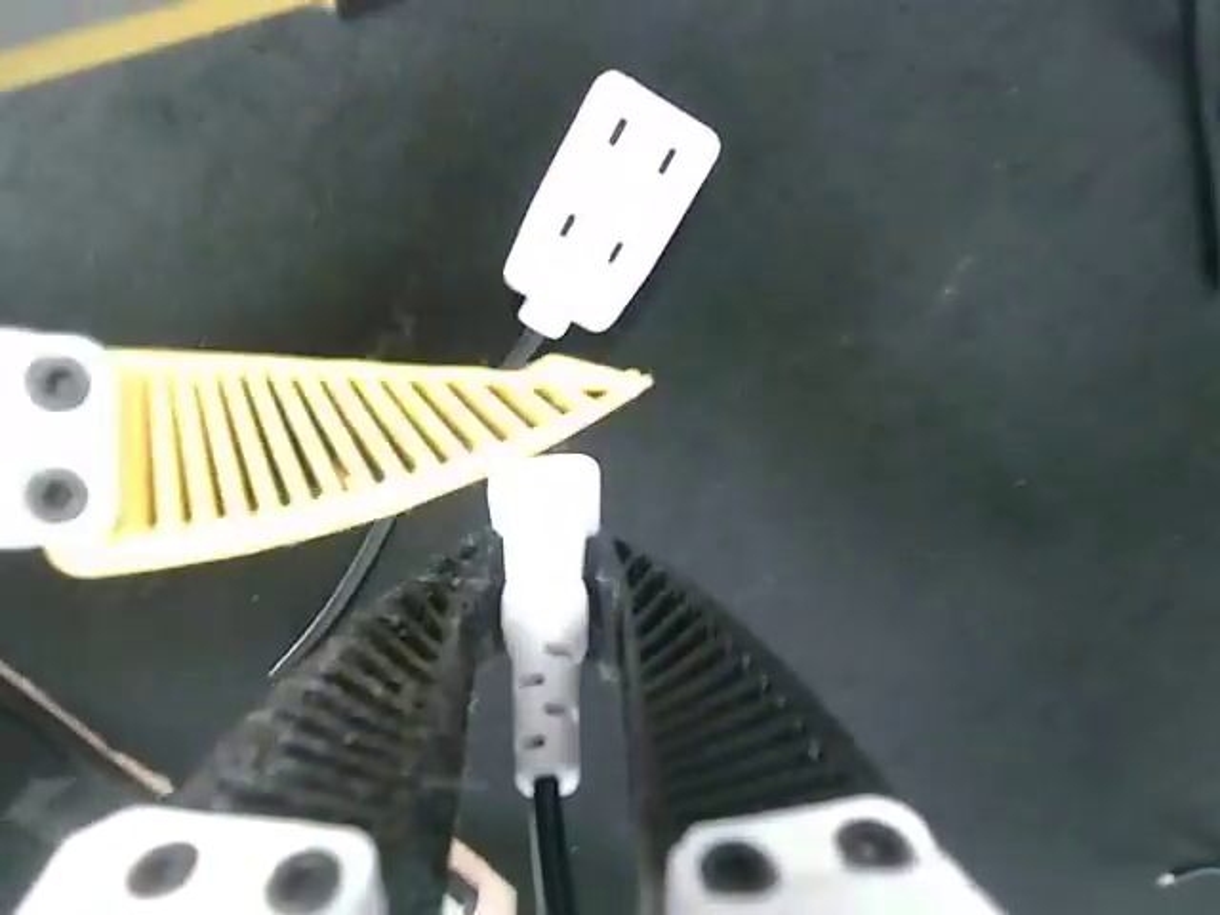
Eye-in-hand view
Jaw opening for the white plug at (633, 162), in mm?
It measures about 33 mm.
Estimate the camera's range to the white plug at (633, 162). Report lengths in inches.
That's 7.9 in.
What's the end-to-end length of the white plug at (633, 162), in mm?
Somewhere around 60 mm.
